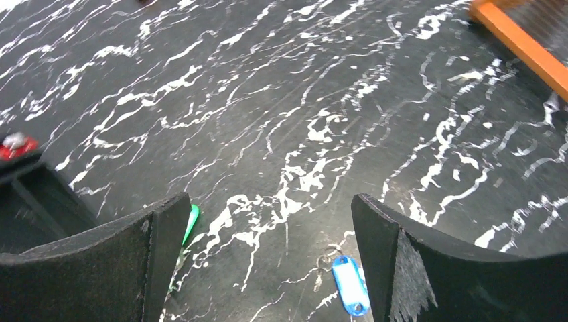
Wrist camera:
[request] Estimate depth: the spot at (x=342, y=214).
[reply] Approximately 27.5 centimeters.
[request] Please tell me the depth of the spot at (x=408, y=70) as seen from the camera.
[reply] Approximately 33.5 centimeters.
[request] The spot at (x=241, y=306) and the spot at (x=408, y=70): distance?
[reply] Approximately 30.6 centimeters.
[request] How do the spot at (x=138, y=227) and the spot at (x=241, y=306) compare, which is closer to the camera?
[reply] The spot at (x=138, y=227).
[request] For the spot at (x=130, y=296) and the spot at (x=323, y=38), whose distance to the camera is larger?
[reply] The spot at (x=323, y=38).
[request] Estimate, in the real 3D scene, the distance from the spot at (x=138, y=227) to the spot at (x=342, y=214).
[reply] Approximately 20.8 centimeters.
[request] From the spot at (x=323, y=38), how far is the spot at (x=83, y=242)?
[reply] Approximately 36.1 centimeters.
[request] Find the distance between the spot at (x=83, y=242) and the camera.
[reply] Approximately 8.2 centimeters.
